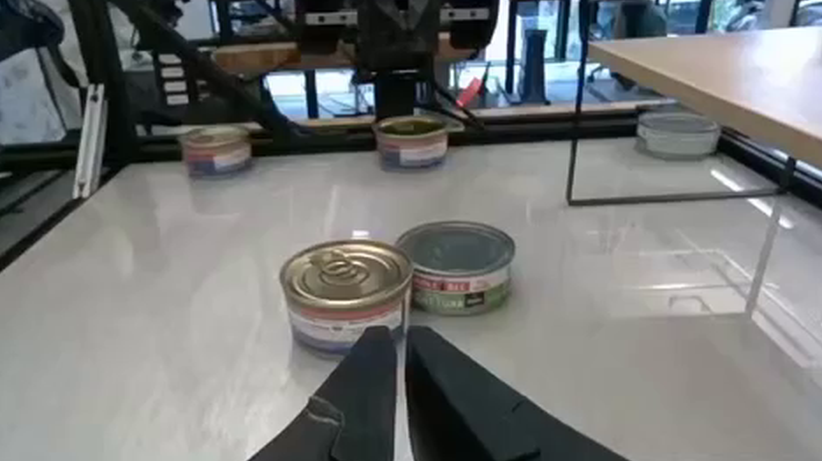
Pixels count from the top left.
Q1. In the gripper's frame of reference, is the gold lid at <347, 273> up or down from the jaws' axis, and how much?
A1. Move 8.4 centimeters down.

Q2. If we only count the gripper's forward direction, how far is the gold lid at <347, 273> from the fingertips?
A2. That'd be 25.7 centimeters.

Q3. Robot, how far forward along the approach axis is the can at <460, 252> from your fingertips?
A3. About 29.8 centimeters.

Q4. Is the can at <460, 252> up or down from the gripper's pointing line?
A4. The gripper should go down.

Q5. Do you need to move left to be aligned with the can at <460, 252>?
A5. no

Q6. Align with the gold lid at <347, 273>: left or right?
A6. That's left.

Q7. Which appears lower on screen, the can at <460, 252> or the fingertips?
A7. The fingertips are lower in the picture.

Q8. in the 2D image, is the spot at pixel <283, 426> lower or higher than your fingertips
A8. The spot at pixel <283, 426> is lower in the 2D image.

